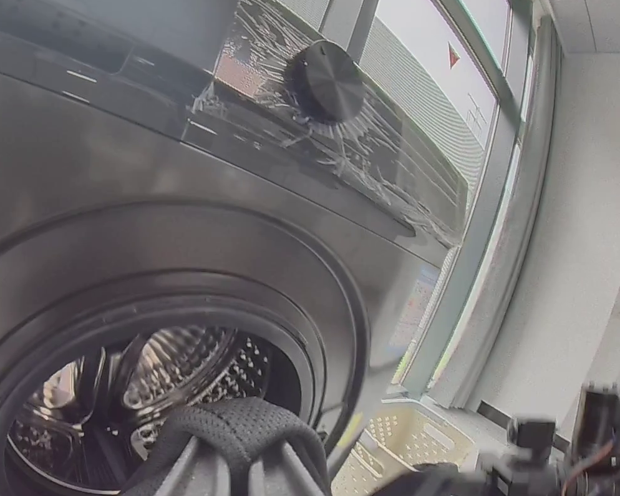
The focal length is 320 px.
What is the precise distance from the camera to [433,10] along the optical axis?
132.1 cm

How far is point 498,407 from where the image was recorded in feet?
6.492

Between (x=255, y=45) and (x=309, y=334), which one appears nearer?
(x=255, y=45)

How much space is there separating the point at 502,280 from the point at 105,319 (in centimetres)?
223.2

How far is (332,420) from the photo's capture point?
14.86 inches

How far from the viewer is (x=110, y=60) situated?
12.8cm

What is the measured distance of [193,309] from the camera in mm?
207

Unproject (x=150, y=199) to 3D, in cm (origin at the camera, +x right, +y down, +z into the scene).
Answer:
(-9.0, -2.8, 16.8)

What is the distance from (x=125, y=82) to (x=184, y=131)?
43mm

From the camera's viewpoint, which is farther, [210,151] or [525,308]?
[525,308]

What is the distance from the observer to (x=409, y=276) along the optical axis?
0.371 m

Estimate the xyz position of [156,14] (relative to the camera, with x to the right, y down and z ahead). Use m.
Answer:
(-0.074, -0.125, 0.134)

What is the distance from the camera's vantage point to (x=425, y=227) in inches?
13.90

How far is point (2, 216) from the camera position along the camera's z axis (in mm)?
116

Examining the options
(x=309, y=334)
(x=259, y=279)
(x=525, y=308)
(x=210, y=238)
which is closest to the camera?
(x=210, y=238)

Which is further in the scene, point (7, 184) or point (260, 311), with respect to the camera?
point (260, 311)

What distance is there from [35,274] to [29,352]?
51 millimetres

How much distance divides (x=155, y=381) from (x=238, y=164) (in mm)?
503

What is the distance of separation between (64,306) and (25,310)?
0.024 metres

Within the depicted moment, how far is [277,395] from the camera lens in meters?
0.339

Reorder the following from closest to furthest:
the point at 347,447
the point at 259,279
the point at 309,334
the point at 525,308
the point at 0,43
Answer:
the point at 0,43
the point at 259,279
the point at 309,334
the point at 347,447
the point at 525,308

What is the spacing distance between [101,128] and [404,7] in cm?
149.5

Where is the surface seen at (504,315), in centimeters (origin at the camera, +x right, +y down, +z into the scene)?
(130.4, 43.4, 204.5)
